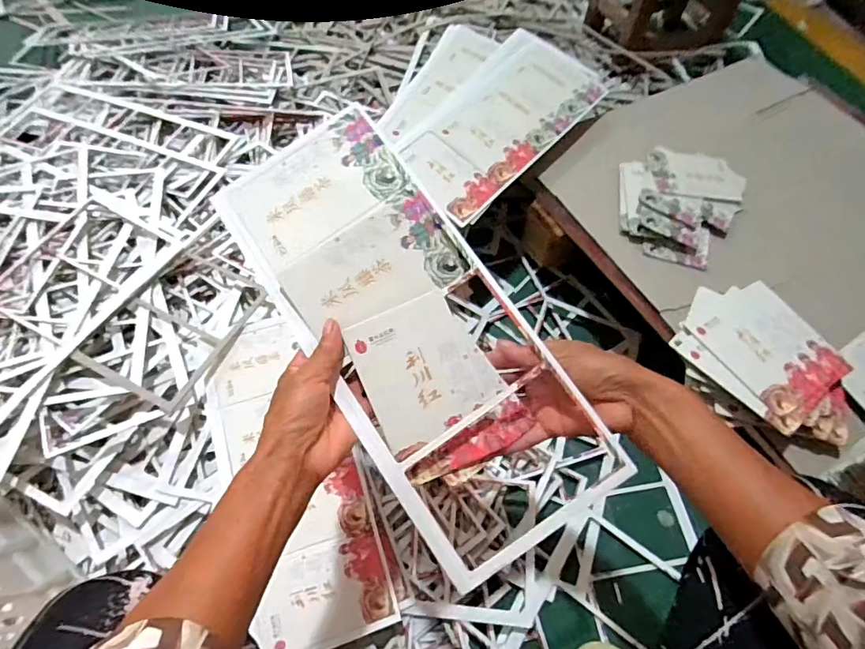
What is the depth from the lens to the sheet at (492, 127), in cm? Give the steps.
Opposite edges: (433, 200), (580, 61)
Real span across the line of sight ≈ 31.5 cm
Span in pixels = √((580 − 433)² + (200 − 61)²) = 202 px
Focal length ≈ 480 px
Distance from the camera = focal length × real span ÷ span in pixels = 480 × 31.5 ÷ 202 = 74.9 cm
